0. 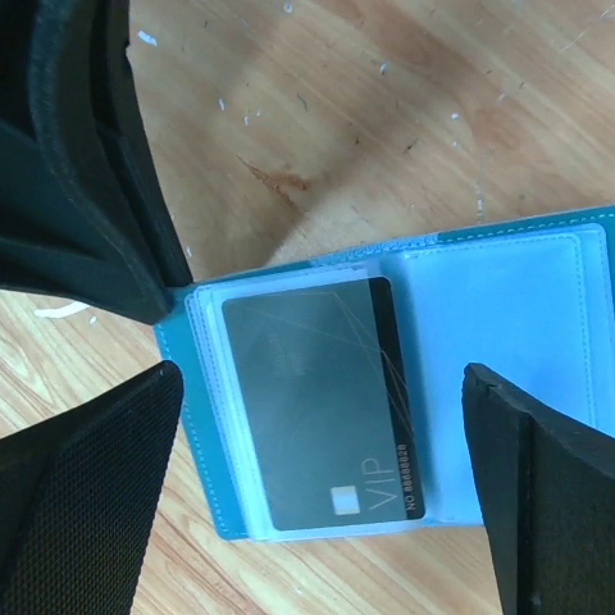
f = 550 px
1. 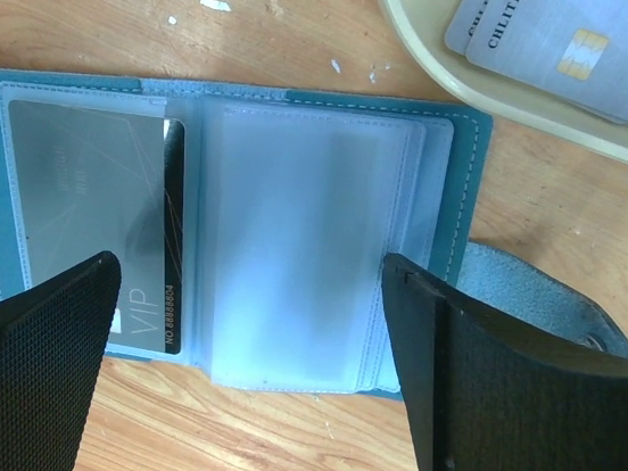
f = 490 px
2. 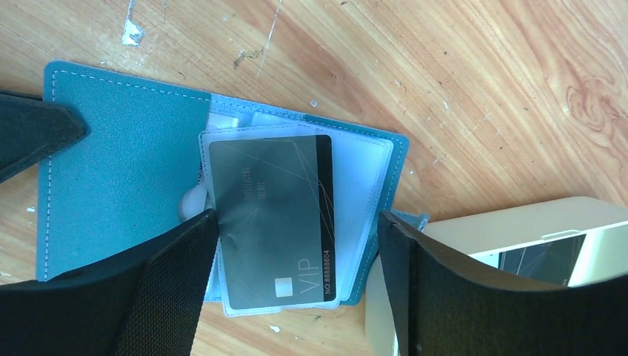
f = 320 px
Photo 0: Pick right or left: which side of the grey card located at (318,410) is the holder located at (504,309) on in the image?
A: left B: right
B
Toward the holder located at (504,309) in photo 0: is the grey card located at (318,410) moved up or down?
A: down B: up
B
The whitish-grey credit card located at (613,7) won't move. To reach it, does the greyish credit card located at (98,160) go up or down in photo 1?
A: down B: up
B
